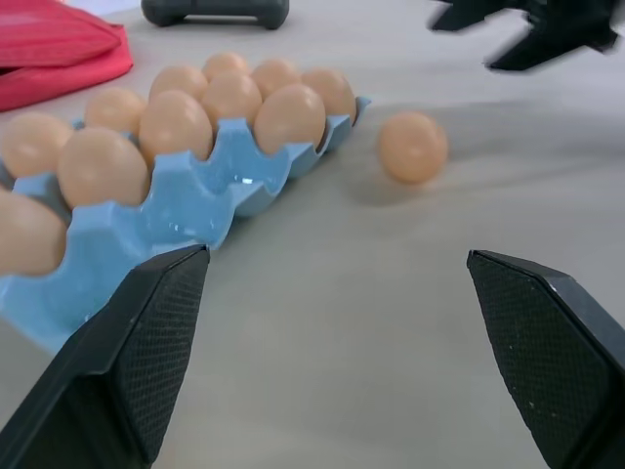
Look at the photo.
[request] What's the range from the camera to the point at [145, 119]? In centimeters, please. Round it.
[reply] 20
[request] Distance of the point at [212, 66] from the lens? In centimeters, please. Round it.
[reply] 27
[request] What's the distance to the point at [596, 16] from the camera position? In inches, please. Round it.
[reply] 9
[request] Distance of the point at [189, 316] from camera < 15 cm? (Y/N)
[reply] Y.
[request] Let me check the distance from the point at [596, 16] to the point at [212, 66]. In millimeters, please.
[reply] 246
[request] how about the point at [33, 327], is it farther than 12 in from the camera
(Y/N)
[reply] N.
